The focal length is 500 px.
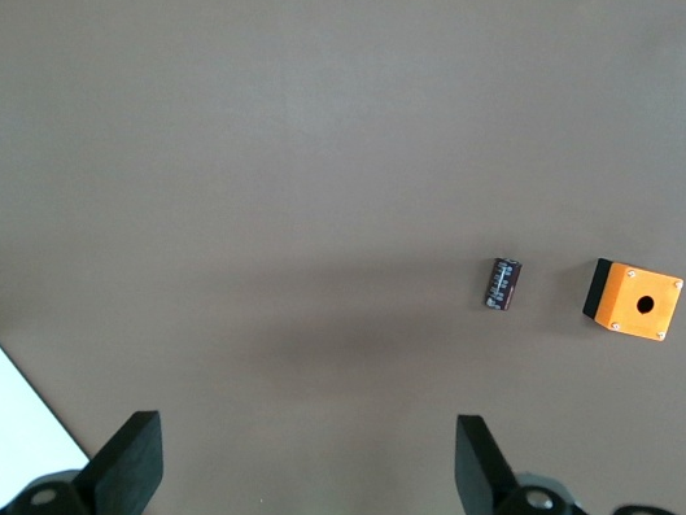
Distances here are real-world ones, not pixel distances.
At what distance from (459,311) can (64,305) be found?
0.50 metres

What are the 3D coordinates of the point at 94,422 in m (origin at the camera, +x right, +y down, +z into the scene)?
(-0.327, 0.216, 0.663)

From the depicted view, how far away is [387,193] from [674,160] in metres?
0.36

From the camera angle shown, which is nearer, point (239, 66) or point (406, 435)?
point (239, 66)

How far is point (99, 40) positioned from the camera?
57.6 centimetres

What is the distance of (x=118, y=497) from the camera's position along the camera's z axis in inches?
4.89

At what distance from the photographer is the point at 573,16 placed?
0.58 meters

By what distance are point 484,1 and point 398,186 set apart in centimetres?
23.6

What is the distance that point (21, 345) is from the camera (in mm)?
642

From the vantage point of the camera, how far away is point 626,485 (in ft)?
2.28

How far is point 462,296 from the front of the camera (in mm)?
641

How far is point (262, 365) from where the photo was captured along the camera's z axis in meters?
0.65

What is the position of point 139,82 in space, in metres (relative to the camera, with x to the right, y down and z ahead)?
(-0.240, -0.207, 0.585)

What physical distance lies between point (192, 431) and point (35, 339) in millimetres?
232

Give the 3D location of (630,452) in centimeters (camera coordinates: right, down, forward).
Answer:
(39.5, 26.7, 68.6)

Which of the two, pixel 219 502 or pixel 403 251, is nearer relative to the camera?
pixel 403 251

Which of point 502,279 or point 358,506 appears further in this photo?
point 358,506

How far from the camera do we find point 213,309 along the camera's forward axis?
638 mm

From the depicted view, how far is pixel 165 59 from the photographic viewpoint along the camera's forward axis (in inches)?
22.88

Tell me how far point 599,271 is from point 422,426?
0.30m

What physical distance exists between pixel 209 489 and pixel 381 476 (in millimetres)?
234
